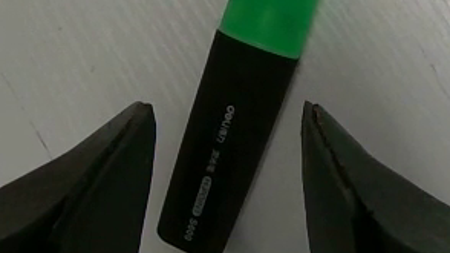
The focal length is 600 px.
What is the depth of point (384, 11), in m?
0.188
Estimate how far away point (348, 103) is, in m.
0.192
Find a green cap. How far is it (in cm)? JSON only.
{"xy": [273, 3], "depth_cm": 18.3}
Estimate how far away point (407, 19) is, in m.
0.186
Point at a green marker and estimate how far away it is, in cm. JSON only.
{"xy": [259, 42], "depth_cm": 18.3}
